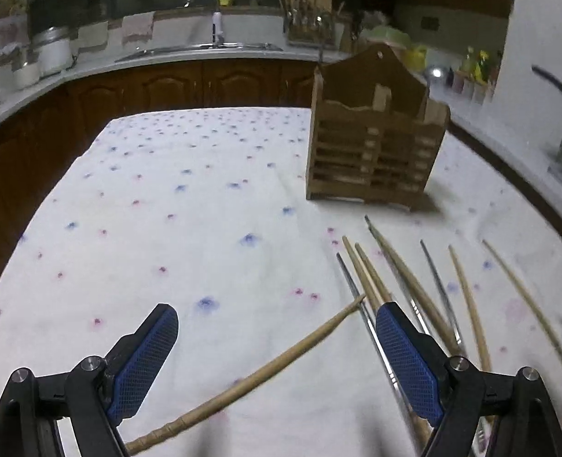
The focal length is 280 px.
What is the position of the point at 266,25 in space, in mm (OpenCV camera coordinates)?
(-78, -1215, 1378)

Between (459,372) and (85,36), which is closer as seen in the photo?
(459,372)

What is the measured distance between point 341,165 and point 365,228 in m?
0.071

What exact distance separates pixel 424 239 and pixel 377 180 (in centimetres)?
8.4

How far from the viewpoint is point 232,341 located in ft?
0.605

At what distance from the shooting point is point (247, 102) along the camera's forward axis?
3.976 feet

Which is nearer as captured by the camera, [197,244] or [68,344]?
[68,344]

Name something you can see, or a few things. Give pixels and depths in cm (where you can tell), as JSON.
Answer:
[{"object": "sink", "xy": [200, 47]}, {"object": "dotted white tablecloth", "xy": [177, 211], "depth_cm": 28.5}, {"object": "wooden utensil holder", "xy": [373, 143], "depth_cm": 27.3}]

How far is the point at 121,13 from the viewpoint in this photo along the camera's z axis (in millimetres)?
1249

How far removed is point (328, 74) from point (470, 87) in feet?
3.244

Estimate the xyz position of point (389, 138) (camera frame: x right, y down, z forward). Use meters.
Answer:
(0.112, -0.092, 0.267)

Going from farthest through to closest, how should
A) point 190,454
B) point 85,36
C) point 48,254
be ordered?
1. point 85,36
2. point 48,254
3. point 190,454

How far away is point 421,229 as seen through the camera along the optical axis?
0.296 m

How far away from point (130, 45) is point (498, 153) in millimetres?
1888

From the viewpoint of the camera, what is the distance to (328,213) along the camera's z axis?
0.304 metres

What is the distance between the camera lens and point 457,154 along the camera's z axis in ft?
1.590

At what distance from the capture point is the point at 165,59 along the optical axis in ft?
3.277

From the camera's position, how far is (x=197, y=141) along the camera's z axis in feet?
1.373
